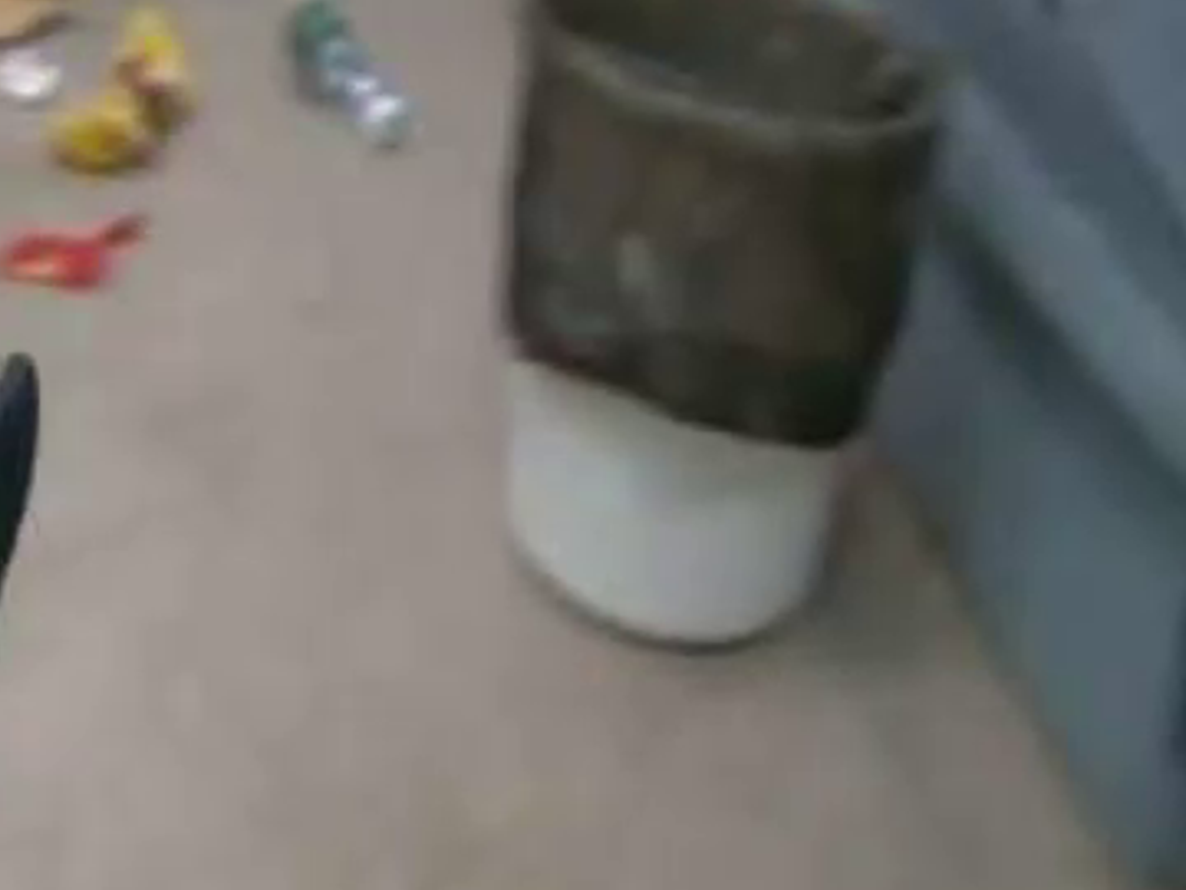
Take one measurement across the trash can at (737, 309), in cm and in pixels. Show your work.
True span ~ 21.9 cm
Edges: (506, 288), (893, 324)
Span in pixels = sqrt((893 - 506)**2 + (324 - 288)**2) = 389 px
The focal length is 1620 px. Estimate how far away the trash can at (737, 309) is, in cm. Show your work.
Distance = focal length * true span / span in pixels = 1620 * 21.9 / 389 = 91.2 cm
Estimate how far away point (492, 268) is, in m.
1.31
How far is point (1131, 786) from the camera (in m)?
0.88
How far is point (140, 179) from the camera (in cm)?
131.9
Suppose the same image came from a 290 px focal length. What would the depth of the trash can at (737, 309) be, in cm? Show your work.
Distance = focal length * true span / span in pixels = 290 * 21.9 / 389 = 16.3 cm
